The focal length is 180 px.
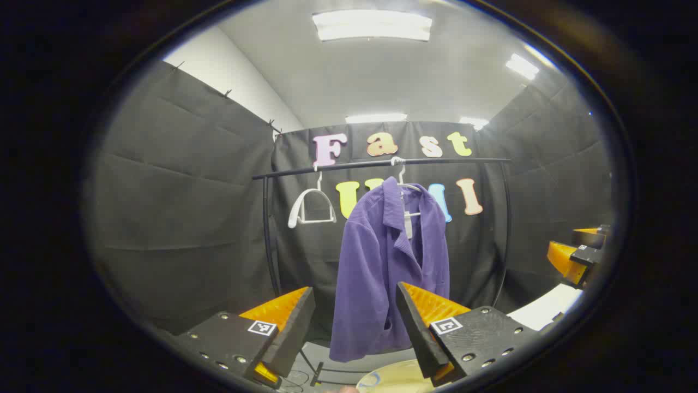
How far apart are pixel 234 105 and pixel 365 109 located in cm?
227.7

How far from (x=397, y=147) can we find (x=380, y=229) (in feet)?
3.53

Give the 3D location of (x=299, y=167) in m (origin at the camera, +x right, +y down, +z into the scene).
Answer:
(-0.400, -0.283, 1.345)

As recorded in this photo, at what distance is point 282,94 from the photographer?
7.163 feet

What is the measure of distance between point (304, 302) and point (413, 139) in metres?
1.46

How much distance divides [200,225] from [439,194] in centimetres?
150.5

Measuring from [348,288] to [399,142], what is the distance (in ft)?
4.18

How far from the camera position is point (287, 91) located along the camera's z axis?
213.0 centimetres

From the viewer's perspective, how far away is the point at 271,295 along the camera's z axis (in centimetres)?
102.7

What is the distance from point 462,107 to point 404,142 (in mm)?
1968

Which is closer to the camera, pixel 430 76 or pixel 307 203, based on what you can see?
pixel 307 203

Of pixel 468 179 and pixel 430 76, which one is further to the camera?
pixel 430 76

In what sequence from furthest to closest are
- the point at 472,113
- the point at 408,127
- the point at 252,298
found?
the point at 472,113, the point at 408,127, the point at 252,298

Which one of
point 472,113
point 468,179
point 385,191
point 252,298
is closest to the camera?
point 385,191

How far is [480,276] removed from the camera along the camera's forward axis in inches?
34.19

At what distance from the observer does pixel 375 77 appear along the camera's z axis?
1849 mm

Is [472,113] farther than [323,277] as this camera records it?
Yes

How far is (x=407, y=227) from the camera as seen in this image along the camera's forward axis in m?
0.52

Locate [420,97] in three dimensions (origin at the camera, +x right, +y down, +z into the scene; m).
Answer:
(1.110, -1.765, 2.103)

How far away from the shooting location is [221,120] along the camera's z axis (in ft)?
2.73

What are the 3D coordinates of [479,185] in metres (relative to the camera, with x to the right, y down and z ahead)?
(0.983, -0.111, 1.041)

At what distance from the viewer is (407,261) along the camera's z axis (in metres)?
0.41

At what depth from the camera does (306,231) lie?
118.3 cm
